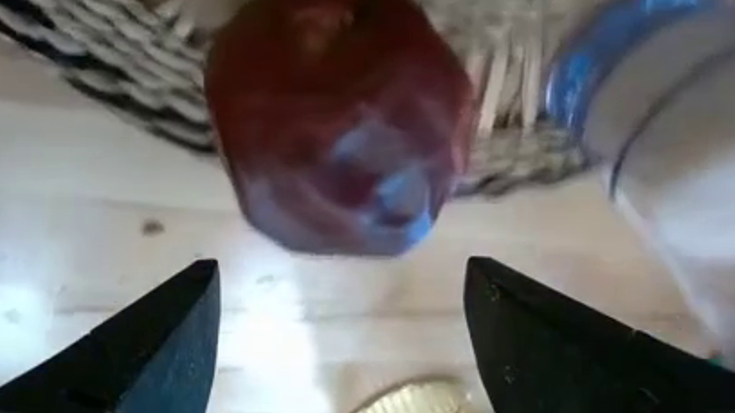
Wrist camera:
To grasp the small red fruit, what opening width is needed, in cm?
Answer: Around 5.7 centimeters, I'd say.
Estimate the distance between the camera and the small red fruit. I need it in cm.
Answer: Its depth is about 11.8 centimeters.
